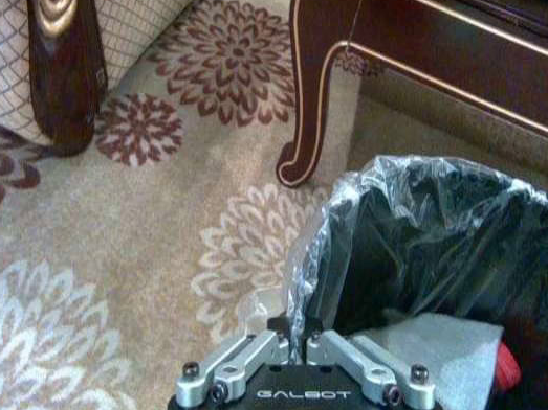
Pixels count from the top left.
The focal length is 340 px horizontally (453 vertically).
sensor-to-bin seen at [481, 263] distance: 242 mm
the point at [108, 157]-to-point at [263, 55] depth gap: 342 mm
the point at [490, 297] or the point at [161, 200] in front: the point at [490, 297]
the curved table leg seen at [305, 106] distance from viewpoint: 720 mm
nearer to lens (the point at [307, 69] / the point at [507, 219]): the point at [507, 219]
the point at [465, 230] camera depth: 231 mm
the curved table leg seen at [305, 106] → the bin seen at [481, 263] length: 521 mm
